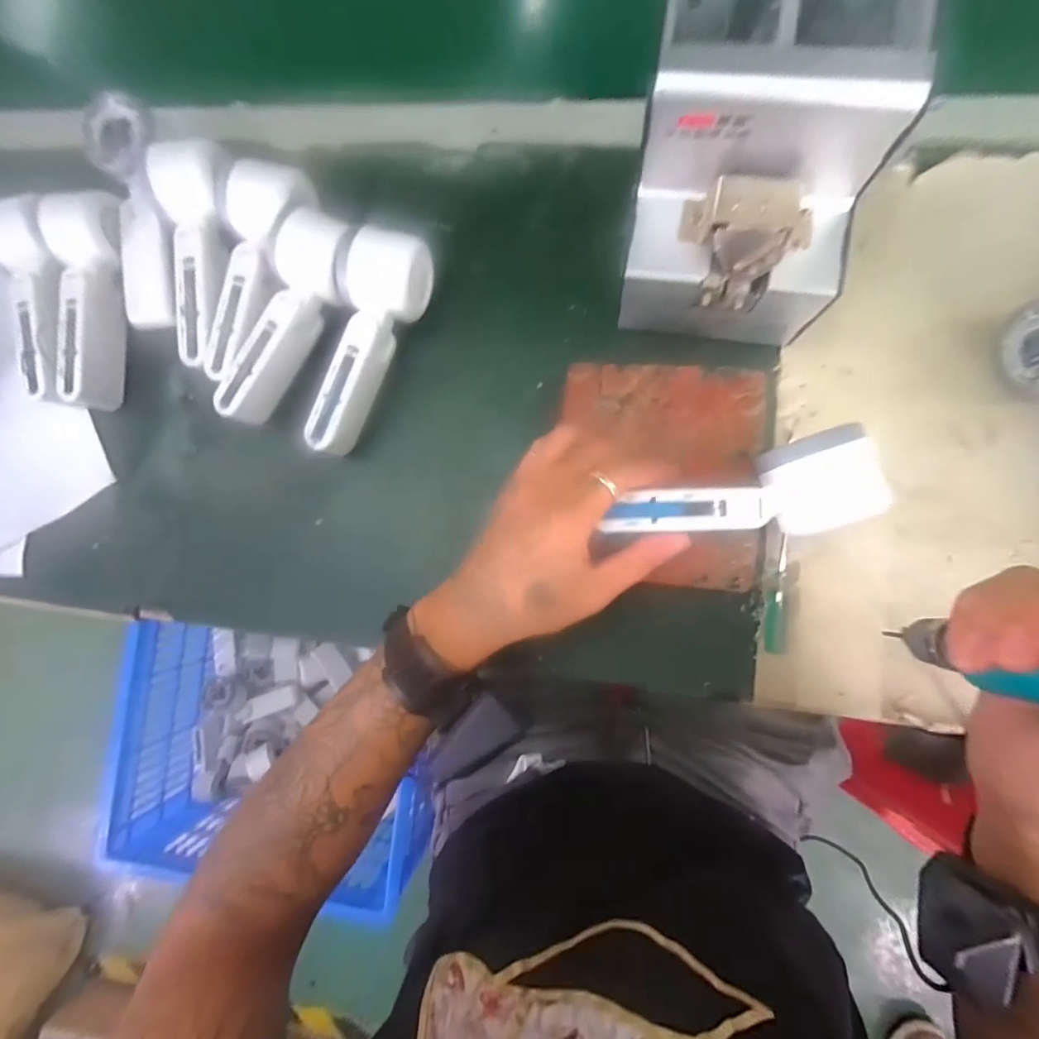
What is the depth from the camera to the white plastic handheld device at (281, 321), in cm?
38.2
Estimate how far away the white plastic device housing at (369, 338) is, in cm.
38.0
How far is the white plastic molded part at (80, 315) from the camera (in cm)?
39.9
